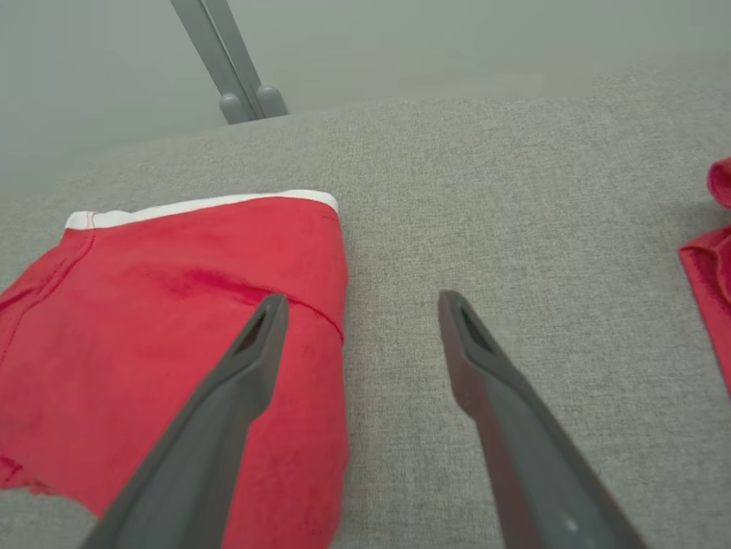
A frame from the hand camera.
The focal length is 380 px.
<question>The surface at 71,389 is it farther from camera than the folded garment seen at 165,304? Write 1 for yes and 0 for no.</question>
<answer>0</answer>
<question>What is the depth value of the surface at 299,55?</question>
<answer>56.6 centimetres</answer>
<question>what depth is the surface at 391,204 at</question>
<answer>23.1 centimetres</answer>
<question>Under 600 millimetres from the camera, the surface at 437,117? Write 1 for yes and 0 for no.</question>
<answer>1</answer>
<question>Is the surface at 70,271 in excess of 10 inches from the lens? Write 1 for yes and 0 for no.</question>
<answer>0</answer>
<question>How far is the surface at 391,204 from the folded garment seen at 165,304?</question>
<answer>13.7 centimetres</answer>
